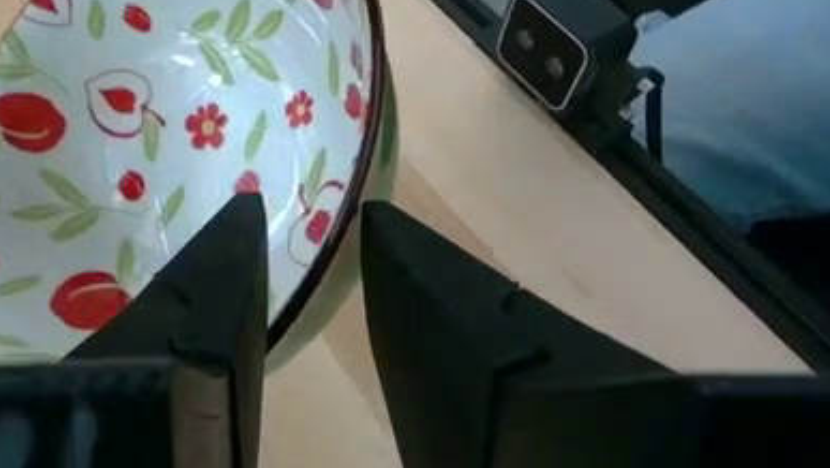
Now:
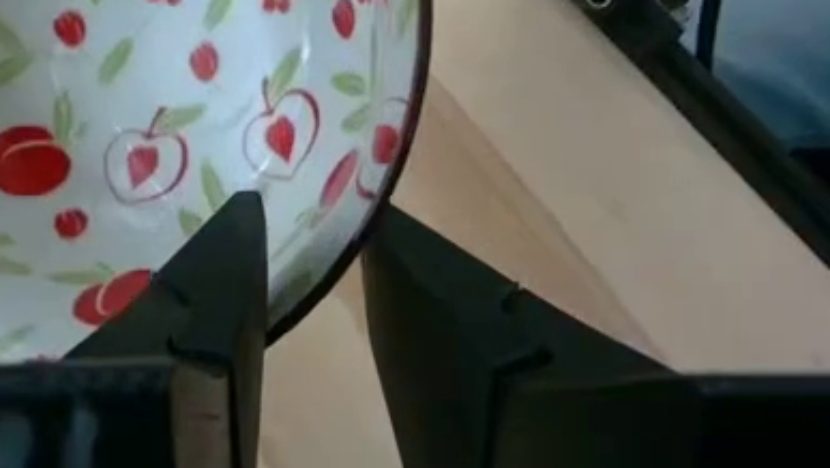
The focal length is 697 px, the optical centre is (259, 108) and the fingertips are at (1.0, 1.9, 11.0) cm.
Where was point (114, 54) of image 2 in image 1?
[170, 202]
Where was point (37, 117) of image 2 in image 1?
[102, 263]
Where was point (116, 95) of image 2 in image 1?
[172, 236]
